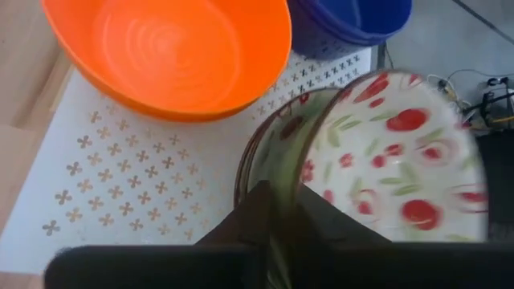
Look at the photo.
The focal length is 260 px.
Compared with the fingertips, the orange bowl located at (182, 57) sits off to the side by fifty-five millimetres left.
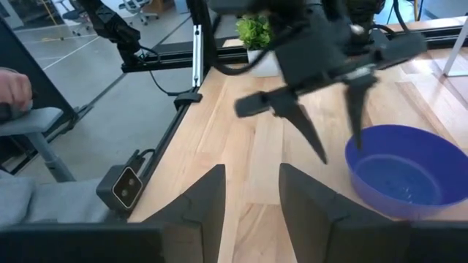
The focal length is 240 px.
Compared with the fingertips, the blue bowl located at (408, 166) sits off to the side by two hundred ten millimetres right.
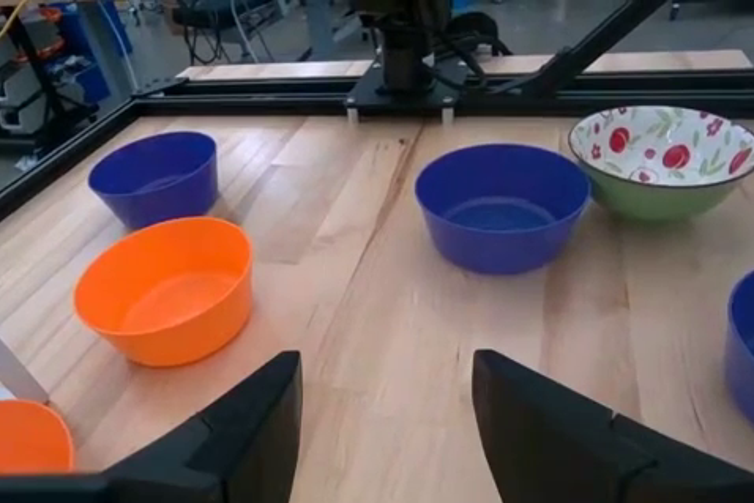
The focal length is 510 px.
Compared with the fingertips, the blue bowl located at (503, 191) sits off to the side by one hundred twenty-one millimetres right.
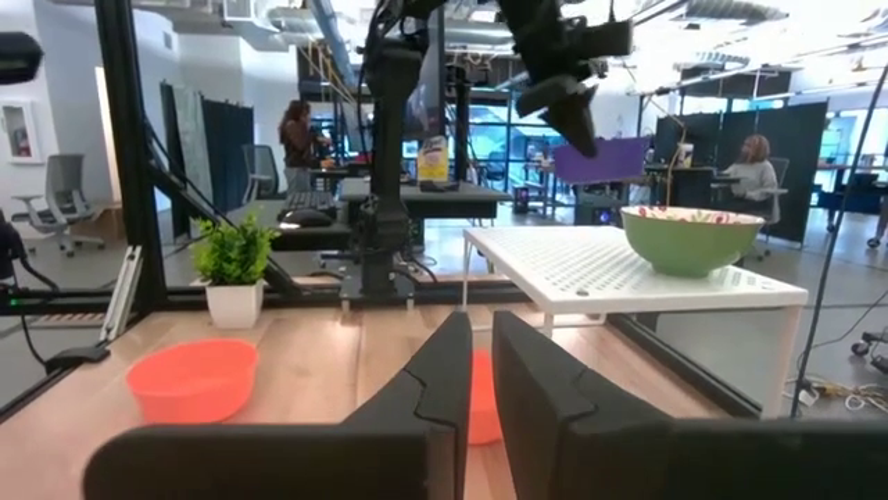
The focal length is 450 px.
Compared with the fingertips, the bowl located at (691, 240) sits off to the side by one hundred ninety-five millimetres right.
